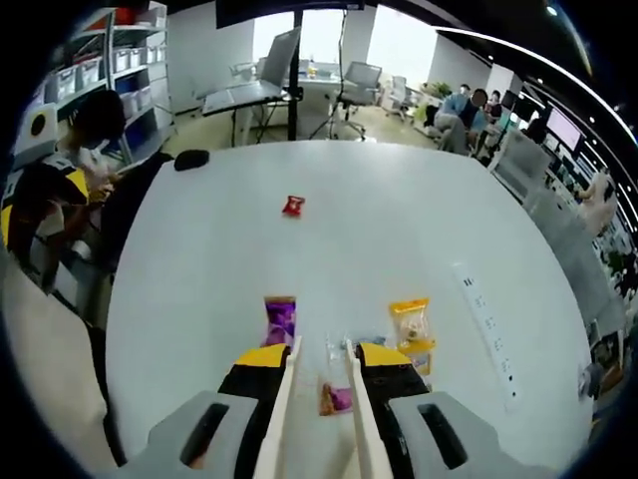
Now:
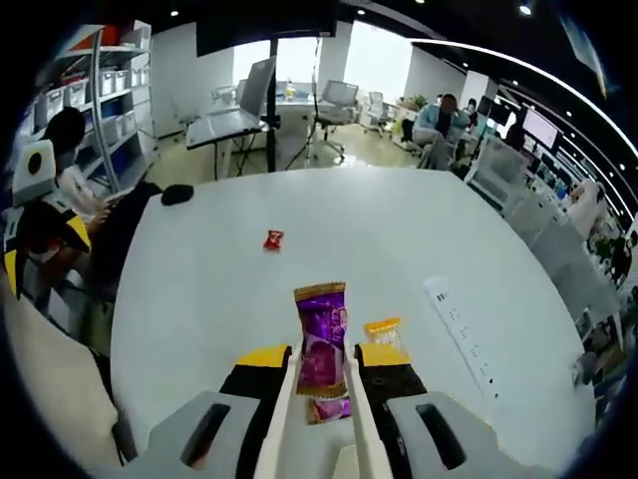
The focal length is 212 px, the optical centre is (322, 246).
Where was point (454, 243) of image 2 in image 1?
[480, 228]
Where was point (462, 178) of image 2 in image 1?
[486, 167]
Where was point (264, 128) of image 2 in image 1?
[286, 97]
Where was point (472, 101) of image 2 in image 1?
[495, 93]
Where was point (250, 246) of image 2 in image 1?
[268, 212]
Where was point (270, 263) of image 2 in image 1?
[289, 230]
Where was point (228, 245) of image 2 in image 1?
[243, 210]
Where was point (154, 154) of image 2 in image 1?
[170, 129]
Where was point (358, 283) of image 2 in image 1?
[383, 258]
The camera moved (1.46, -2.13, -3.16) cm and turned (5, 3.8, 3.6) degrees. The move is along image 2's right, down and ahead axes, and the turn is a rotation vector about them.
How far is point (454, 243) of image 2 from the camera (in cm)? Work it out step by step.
Same point in image 1: (480, 228)
Lens distortion: too large to triangulate
Depth ~ 45.4 cm
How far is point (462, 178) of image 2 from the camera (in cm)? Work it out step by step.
Same point in image 1: (486, 167)
Lens distortion: too large to triangulate
Depth ~ 268.5 cm
